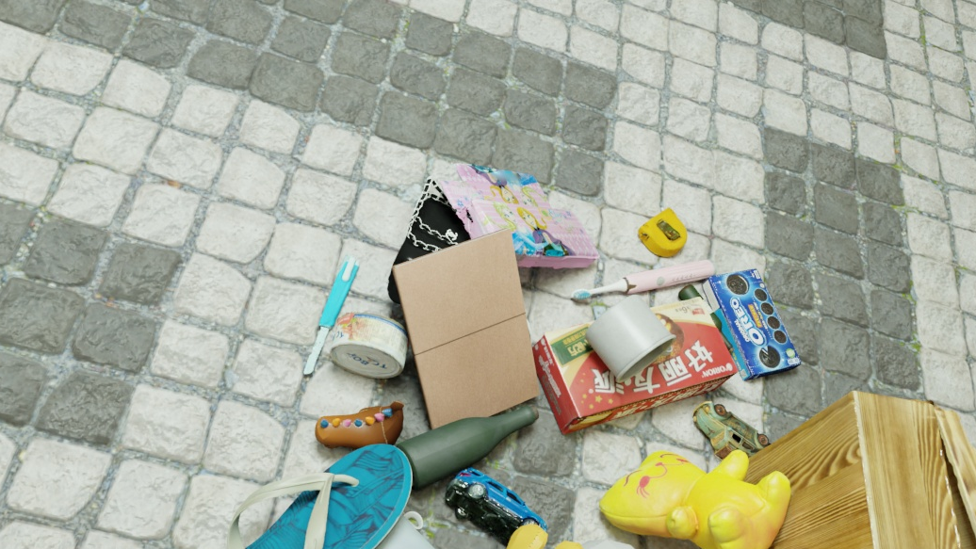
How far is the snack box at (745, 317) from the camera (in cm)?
116.8
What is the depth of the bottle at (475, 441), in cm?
97.1
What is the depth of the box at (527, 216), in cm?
107.6
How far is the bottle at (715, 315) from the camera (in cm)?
115.2
